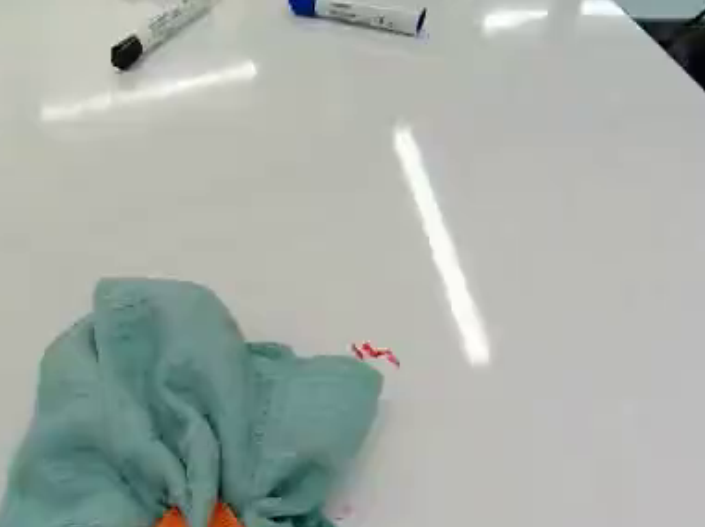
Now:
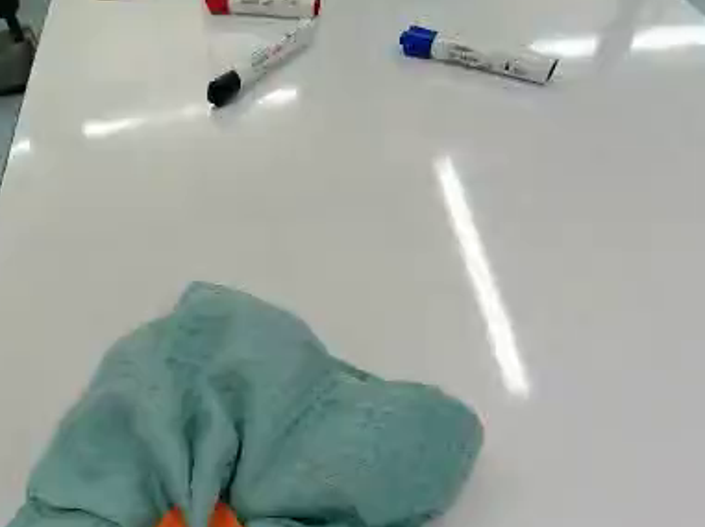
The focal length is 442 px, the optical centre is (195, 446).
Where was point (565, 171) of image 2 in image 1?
[422, 112]
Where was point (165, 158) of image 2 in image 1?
[69, 119]
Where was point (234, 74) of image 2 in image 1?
[135, 40]
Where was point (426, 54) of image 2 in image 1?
[311, 12]
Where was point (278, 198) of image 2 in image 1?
[168, 151]
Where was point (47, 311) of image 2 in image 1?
out of view
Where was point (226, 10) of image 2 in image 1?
out of view
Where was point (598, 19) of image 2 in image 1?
out of view
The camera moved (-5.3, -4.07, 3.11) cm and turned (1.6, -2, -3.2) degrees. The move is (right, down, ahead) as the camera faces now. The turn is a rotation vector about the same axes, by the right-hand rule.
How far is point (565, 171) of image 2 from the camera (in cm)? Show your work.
Match in image 1: (422, 112)
Lens distortion: too large to triangulate
Estimated depth: about 27.4 cm
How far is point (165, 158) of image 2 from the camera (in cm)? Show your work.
Match in image 1: (69, 119)
Lens distortion: small
With the camera's turn undone = (69, 119) rotated by (-1.6, 2, 3.2) degrees = (105, 134)
Parallax in x = 105 - 165 = -60 px
Pixels from centre = 105 - 195 = -90 px
Depth = (focal length * move right - pixels from centre * move ahead) / parallax = (442 * (-5.3) - (-90) * 3.11) / (-60) = (-2342.6 - (-279.9)) / (-60) = -2062.7 / (-60) = 34.4 cm
